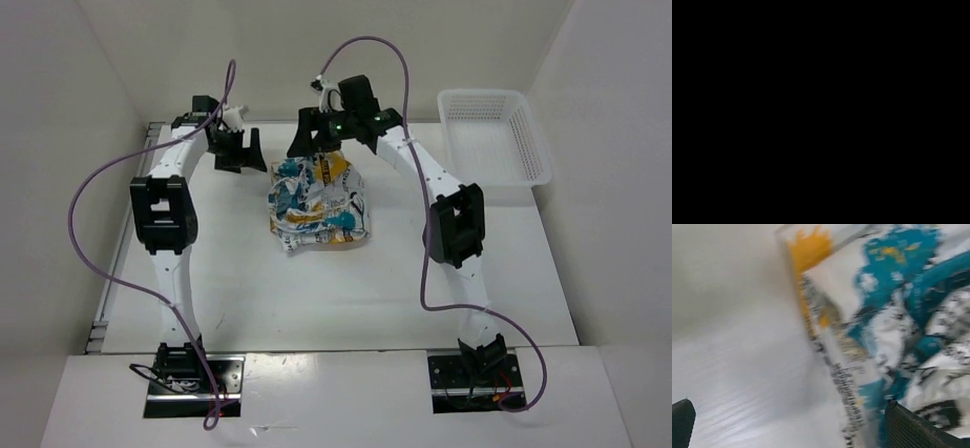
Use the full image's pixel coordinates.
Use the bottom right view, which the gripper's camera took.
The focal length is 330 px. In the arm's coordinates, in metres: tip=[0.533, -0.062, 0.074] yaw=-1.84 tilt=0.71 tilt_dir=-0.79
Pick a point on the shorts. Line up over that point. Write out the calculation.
Shorts: pixel (936, 306)
Going straight down, the gripper lands at: (753, 371)
Offset right in the image ≈ 0.110 m
Offset up in the image ≈ 0.038 m
Image right, in the arm's axes = (cos(yaw), sin(yaw)) = (cos(-1.84), sin(-1.84)) = (-0.266, -0.964)
Image up, in the arm's axes = (-sin(yaw), cos(yaw)) = (0.964, -0.266)
Move = offset right × image right + offset up × image up = 0.110 × (-0.266, -0.964) + 0.038 × (0.964, -0.266) = (0.007, -0.116) m
New position = tip + move = (0.533, -0.062) + (0.007, -0.116) = (0.540, -0.178) m
Length of the move = √(0.007² + (-0.116)²) = 0.116 m
Already lined up (within 0.02 m)? 0.116 ≥ 0.02, so no
